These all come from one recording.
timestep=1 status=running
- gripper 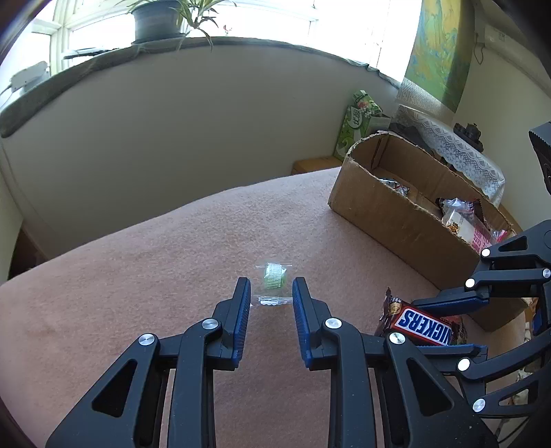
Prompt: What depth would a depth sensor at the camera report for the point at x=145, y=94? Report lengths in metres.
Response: 0.348 meters

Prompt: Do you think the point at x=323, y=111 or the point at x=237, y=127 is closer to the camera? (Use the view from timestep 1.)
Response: the point at x=237, y=127

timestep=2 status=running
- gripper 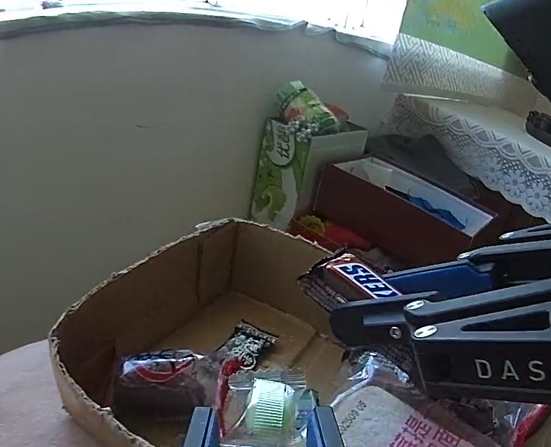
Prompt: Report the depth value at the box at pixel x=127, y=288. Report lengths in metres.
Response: 0.239 meters

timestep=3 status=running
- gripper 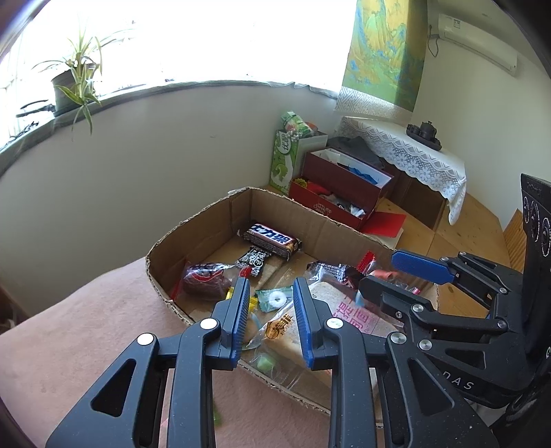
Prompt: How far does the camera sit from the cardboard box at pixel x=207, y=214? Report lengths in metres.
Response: 0.228 meters

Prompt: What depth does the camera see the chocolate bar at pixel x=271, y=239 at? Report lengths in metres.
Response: 0.249 meters

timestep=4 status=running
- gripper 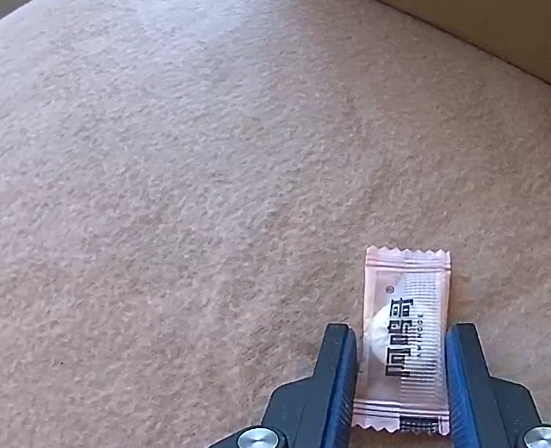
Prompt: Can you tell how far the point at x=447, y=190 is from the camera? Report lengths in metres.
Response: 0.150 meters

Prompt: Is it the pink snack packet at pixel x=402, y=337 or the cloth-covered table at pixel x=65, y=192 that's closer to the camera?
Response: the pink snack packet

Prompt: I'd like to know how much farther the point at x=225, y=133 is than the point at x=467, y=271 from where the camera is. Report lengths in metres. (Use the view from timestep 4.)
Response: 0.034 meters

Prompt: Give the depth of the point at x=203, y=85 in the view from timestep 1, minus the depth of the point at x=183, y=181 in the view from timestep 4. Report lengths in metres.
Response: 0.253 meters

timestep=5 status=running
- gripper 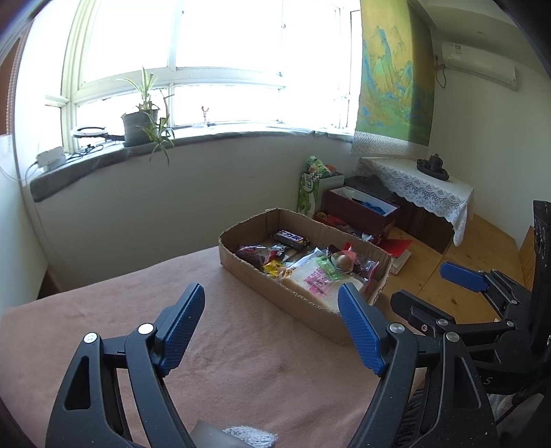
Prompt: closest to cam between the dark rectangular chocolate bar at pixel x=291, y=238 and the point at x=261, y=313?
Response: the point at x=261, y=313

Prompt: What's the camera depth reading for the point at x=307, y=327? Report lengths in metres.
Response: 0.270 meters

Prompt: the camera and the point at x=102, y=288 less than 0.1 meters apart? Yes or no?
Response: no

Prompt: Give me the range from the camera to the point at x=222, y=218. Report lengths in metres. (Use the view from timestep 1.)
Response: 0.184 meters

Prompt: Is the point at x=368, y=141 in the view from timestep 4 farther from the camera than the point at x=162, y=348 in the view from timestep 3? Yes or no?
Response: yes

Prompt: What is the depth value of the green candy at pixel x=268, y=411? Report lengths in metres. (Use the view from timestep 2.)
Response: 0.115 meters

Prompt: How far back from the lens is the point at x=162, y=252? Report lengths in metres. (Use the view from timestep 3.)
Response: 0.185 meters

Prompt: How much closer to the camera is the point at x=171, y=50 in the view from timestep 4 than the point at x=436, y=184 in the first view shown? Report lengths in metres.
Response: 0.042 meters

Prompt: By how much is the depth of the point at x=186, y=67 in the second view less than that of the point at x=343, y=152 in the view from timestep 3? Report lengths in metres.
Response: 0.136 meters

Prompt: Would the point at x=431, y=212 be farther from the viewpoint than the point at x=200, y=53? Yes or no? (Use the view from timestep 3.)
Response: yes

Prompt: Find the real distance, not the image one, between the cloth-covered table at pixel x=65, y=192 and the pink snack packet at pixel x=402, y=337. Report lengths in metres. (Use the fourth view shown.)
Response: 0.113 meters

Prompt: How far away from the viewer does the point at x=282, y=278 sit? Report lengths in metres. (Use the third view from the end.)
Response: 0.237 meters

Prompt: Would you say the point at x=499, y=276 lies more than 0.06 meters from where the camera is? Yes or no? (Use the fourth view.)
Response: yes

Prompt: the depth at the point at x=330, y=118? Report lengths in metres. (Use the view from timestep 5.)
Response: 1.884 meters

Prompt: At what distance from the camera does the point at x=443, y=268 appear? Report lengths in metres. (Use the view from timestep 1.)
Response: 0.138 meters

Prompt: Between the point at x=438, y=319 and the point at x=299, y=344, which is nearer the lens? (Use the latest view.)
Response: the point at x=438, y=319

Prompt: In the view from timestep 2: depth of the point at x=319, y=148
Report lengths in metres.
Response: 0.821 meters

